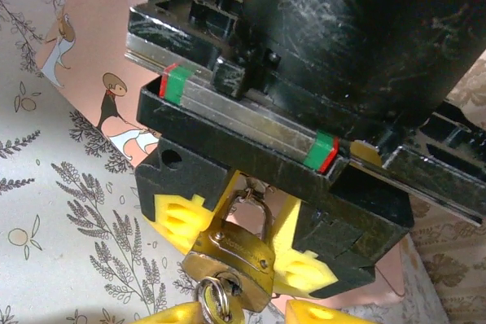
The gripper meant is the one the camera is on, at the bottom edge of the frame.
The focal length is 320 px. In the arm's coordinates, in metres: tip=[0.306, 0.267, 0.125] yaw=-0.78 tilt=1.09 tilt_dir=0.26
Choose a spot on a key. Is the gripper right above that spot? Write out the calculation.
Key: pixel (226, 309)
Where the gripper would land: (241, 316)
Error right in the image ≈ -0.005 m
Error up in the image ≈ 0.002 m
Image right, in the arm's axes = (cos(yaw), sin(yaw)) = (cos(-0.78), sin(-0.78)) = (0.711, -0.703)
Image up, in the arm's axes = (-sin(yaw), cos(yaw)) = (0.703, 0.711)
Move = error right · image right + error up · image up = -0.005 · (0.711, -0.703) + 0.002 · (0.703, 0.711) = (-0.002, 0.005) m
Goal = tip + move = (0.306, 0.267) + (-0.002, 0.005) = (0.304, 0.272) m
Length of the move = √((-0.002)² + 0.005²) = 0.005 m
Lined up (within 0.02 m)? 0.005 < 0.02, so yes
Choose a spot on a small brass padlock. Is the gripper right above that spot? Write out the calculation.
Small brass padlock: pixel (226, 259)
Where the gripper would land: (241, 316)
Error right in the image ≈ -0.006 m
Error up in the image ≈ 0.016 m
Image right, in the arm's axes = (cos(yaw), sin(yaw)) = (cos(-0.78), sin(-0.78)) = (0.711, -0.703)
Image up, in the arm's axes = (-sin(yaw), cos(yaw)) = (0.703, 0.711)
Move = error right · image right + error up · image up = -0.006 · (0.711, -0.703) + 0.016 · (0.703, 0.711) = (0.007, 0.016) m
Goal = tip + move = (0.306, 0.267) + (0.007, 0.016) = (0.313, 0.283) m
Length of the move = √(0.007² + 0.016²) = 0.017 m
Lined up (within 0.02 m)? 0.017 < 0.02, so yes
